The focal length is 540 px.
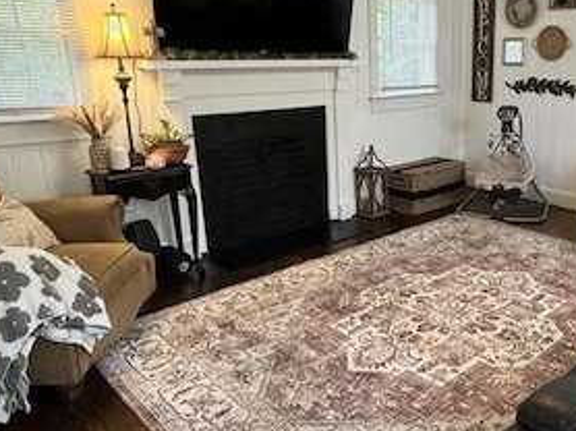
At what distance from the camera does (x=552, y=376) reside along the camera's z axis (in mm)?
2219

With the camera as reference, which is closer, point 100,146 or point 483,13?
point 100,146

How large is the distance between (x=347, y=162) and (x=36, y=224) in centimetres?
244

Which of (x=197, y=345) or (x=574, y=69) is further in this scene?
(x=574, y=69)

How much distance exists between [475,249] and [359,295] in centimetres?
107

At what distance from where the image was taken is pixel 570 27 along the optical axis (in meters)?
4.21

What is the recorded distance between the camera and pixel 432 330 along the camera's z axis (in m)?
2.72

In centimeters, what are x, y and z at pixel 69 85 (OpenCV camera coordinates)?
(-118, -75, 357)

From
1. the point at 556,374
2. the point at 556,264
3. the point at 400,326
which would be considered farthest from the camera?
the point at 556,264

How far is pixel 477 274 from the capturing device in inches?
130

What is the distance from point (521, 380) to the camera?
2228mm

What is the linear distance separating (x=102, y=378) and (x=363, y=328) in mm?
1190

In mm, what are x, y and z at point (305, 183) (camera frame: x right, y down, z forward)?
(189, -261, 4551)

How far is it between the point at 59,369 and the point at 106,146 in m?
1.45

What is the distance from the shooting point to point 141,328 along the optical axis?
3.14 meters

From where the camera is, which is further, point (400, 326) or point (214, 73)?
point (214, 73)

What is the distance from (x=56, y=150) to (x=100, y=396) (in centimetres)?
162

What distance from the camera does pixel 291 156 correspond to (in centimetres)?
443

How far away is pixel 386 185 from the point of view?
4811mm

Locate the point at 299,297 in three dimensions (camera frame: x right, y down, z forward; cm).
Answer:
(10, 48, 329)

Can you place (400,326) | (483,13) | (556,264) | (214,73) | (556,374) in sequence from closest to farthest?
(556,374) → (400,326) → (556,264) → (214,73) → (483,13)

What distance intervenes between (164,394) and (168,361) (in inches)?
10.1

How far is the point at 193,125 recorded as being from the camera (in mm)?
3997
